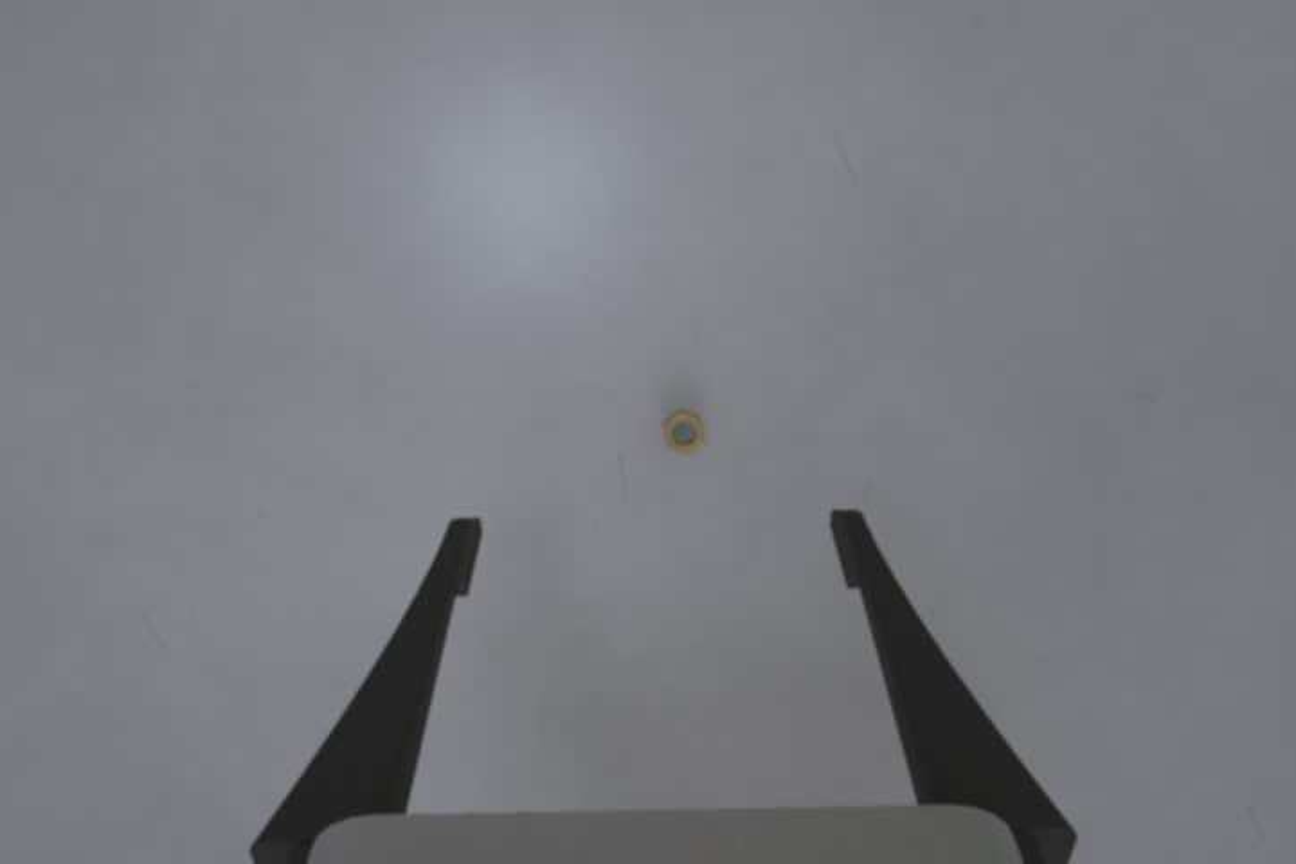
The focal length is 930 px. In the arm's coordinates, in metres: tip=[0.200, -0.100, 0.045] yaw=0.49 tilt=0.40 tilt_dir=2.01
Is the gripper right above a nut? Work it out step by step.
Nut: at (690, 443)
Spot straight below the gripper: (650, 464)
Gap right in the image ~ 0.010 m
Gap up in the image ~ 0.006 m
Image right, in the arm's axes = (cos(yaw), sin(yaw)) = (cos(0.49), sin(0.49)) = (0.882, 0.471)
Image up, in the arm's axes = (-sin(yaw), cos(yaw)) = (-0.471, 0.882)
Move = gap right * image right + gap up * image up = 0.010 * (0.882, 0.471) + 0.006 * (-0.471, 0.882) = (0.006, 0.010) m
Target = tip + move = (0.200, -0.100) + (0.006, 0.010) = (0.206, -0.090) m
Distance to move = sqrt(0.006**2 + 0.010**2) = 0.012 m
Lined up (within 0.02 m)? 0.012 < 0.02, so yes
